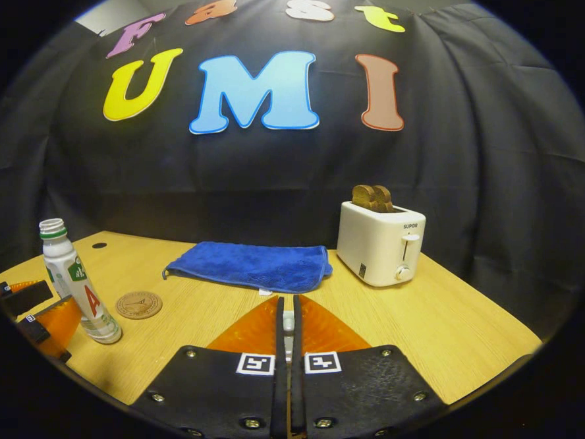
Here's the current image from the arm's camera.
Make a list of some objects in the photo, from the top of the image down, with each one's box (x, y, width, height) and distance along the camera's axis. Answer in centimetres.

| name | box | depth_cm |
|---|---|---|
| blue letter M | [190, 51, 129, 83] | 52.7 |
| brown letter I | [355, 54, 49, 77] | 55.7 |
| white toaster | [337, 201, 89, 86] | 35.7 |
| blue towel | [162, 242, 171, 51] | 41.7 |
| round brown coaster | [116, 291, 46, 28] | 26.7 |

